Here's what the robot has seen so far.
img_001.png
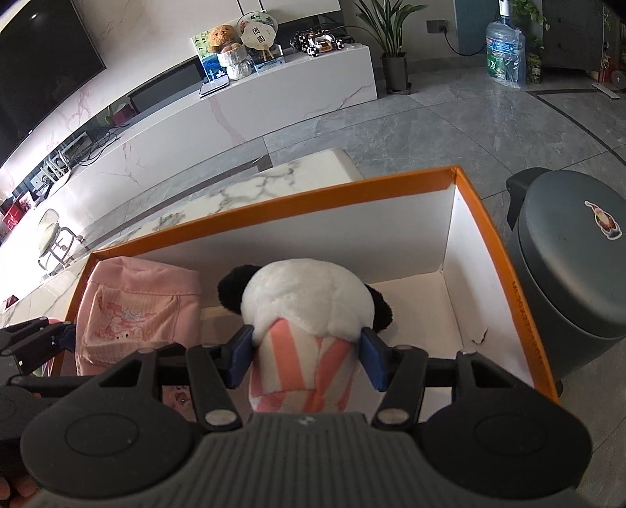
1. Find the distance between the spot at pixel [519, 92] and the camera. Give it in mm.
1161
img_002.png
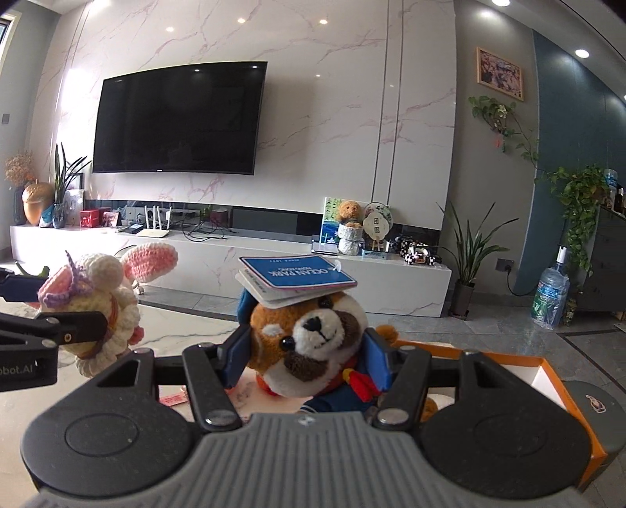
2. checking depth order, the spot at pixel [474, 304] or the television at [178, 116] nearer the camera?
television at [178, 116]
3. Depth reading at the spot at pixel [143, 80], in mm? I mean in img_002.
1398
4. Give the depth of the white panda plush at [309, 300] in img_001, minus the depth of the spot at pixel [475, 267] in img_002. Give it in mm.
-1480
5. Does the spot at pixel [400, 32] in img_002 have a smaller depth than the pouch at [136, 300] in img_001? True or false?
False.
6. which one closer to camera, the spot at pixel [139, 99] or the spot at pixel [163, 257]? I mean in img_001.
spot at pixel [163, 257]
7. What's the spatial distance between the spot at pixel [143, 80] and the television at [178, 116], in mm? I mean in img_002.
421
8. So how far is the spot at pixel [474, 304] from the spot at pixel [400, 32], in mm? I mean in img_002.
1967
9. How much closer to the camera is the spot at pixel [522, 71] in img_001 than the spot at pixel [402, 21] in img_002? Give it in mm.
225
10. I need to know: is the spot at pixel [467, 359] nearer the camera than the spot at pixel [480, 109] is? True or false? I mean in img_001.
True.
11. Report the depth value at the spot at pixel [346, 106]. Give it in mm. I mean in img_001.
1323
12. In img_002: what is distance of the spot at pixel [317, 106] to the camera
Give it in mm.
1575
